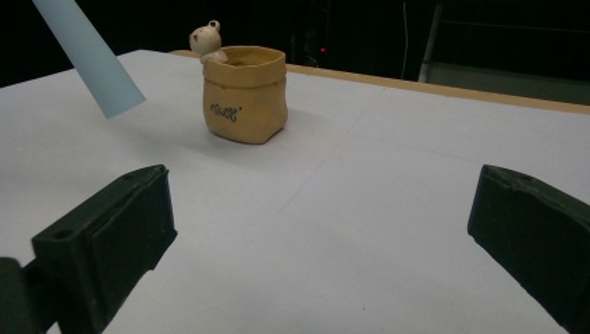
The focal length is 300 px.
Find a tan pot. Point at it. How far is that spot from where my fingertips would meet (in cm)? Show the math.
Where the fingertips would meet: at (318, 184), depth ≈ 11.2 cm
Tan pot: at (245, 95), depth ≈ 26.6 cm
Forward = object depth − fingertip depth = 26.6 − 11.2 = 15.4 cm
Right of the fingertips ≈ -5.2 cm
Down from the fingertips ≈ -6.9 cm
Distance = √(forward² + right² + down²) = √(15.4² + (-5.2)² + (-6.9)²) = 17.7 cm
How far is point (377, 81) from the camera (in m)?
0.492
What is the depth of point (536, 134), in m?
0.296
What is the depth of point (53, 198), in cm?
23.4
